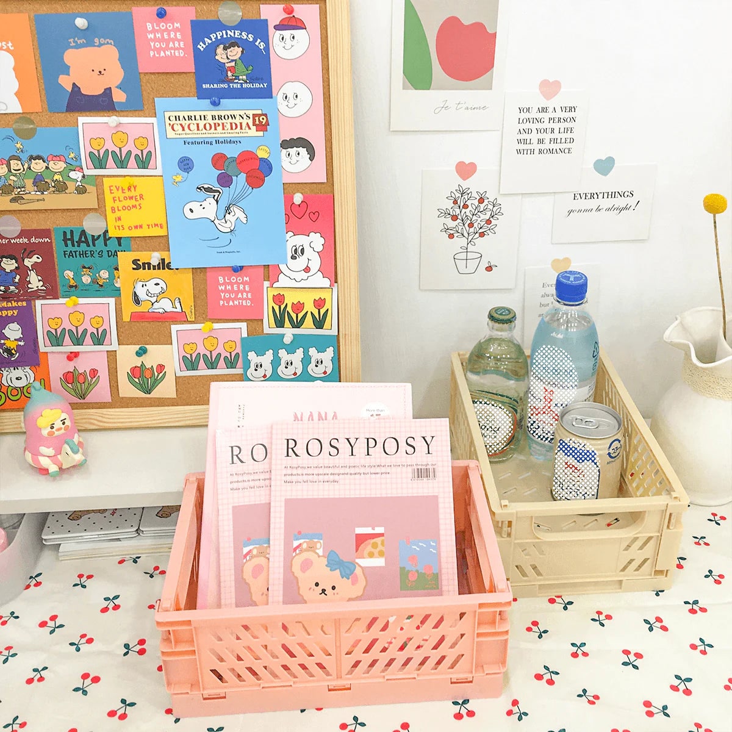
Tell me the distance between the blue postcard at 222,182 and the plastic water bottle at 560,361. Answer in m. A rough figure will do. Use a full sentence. Going straight from the blue postcard at 222,182 to the plastic water bottle at 560,361 covers 0.35 meters.
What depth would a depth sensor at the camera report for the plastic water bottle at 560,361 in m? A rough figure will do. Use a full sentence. As far as I can tell, the plastic water bottle at 560,361 is 1.13 meters from the camera.
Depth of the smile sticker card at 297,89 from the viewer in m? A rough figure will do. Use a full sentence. From the viewpoint of this photo, the smile sticker card at 297,89 is 1.06 meters away.
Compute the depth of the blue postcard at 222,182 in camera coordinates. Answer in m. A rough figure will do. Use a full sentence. Measured from the camera, the blue postcard at 222,182 is 1.08 meters away.
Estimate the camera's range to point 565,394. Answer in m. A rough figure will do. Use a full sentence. From where the picture was taken, point 565,394 is about 1.13 meters away.
